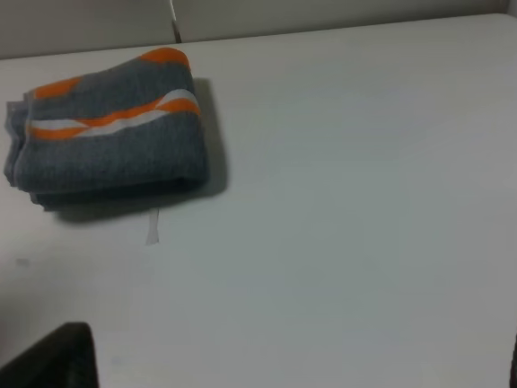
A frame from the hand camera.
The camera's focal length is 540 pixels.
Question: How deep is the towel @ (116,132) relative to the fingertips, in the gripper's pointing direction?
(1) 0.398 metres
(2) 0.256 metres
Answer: (1)

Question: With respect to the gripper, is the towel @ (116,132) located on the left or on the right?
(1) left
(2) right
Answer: (1)

